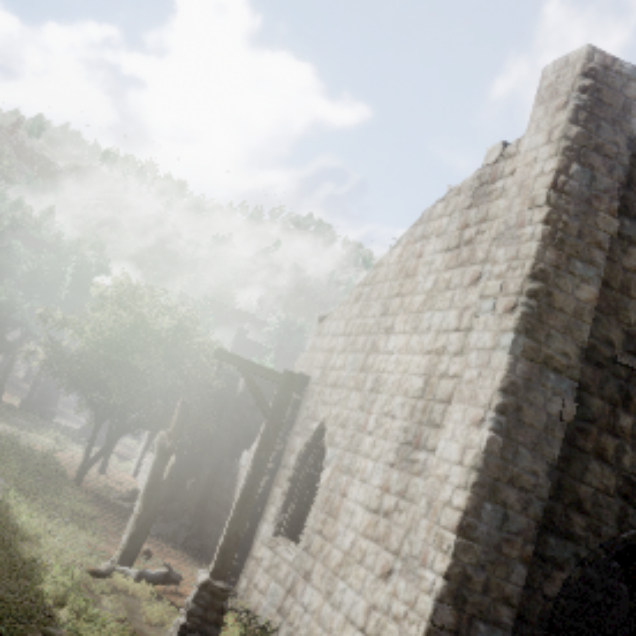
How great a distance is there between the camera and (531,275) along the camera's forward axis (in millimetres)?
13461

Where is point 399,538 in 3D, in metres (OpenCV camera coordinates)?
(1.31, 3.81, 14.71)

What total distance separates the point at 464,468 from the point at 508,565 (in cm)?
147

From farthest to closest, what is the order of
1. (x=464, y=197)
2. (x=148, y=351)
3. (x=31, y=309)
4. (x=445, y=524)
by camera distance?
(x=31, y=309), (x=148, y=351), (x=464, y=197), (x=445, y=524)

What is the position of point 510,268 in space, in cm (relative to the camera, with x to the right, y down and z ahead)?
(331, -99, 1405)

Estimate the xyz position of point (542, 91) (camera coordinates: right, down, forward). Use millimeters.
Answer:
(4361, -4554, 15091)

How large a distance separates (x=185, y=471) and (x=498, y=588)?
19.5 metres

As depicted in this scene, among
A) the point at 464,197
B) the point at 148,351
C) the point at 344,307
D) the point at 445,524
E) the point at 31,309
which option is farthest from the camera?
the point at 31,309

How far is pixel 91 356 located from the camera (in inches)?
1042

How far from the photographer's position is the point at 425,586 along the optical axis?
12.9 metres

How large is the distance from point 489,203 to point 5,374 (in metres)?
34.6

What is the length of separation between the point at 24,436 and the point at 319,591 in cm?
2227

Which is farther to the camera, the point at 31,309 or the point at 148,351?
the point at 31,309

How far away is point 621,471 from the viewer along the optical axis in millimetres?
14264

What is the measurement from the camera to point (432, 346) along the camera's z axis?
53.6 feet

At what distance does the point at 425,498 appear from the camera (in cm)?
1386

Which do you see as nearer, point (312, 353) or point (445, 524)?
point (445, 524)

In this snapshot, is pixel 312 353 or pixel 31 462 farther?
pixel 31 462

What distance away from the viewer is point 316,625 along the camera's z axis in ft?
53.5

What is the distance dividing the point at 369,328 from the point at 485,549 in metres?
7.56

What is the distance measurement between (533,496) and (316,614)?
225 inches

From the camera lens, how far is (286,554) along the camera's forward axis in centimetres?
1913

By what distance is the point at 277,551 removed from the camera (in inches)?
769
